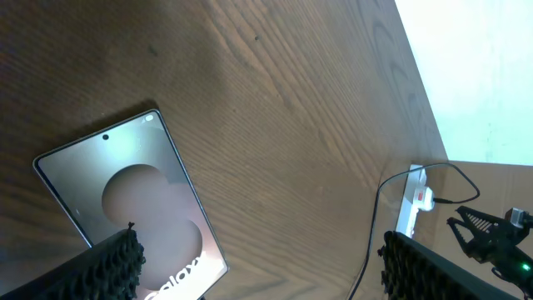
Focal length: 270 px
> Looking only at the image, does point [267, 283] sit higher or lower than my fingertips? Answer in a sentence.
Point [267, 283] is lower in the image.
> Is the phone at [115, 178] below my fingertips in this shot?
No.
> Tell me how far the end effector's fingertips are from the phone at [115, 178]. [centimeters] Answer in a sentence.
Distance is 12.7 centimetres.
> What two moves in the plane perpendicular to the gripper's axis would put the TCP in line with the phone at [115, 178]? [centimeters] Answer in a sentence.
Move the gripper 9.8 centimetres to the left and 2.1 centimetres down.
